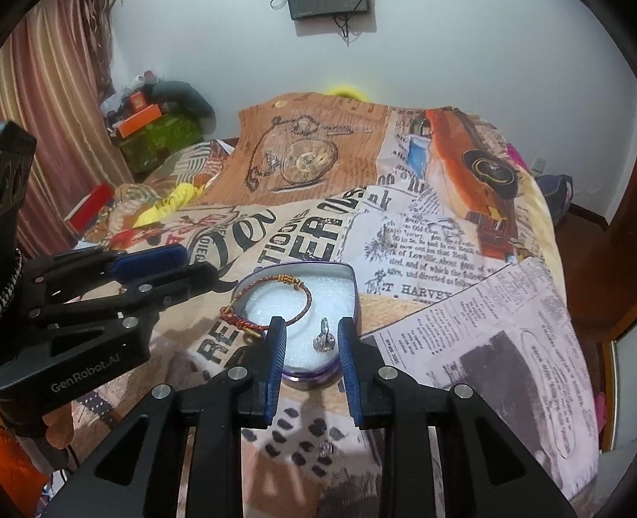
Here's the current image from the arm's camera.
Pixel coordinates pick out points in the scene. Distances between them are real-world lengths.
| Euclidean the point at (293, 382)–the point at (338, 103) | 71.8cm |
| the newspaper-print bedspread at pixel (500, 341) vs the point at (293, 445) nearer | the point at (293, 445) |
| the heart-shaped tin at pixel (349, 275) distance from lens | 20.2cm |
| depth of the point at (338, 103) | 63.5cm |
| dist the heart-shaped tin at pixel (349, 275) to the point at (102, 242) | 85.5cm |
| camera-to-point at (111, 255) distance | 12.0cm |
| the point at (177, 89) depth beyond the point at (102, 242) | 48.8cm |
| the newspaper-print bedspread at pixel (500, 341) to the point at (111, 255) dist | 29.8cm |
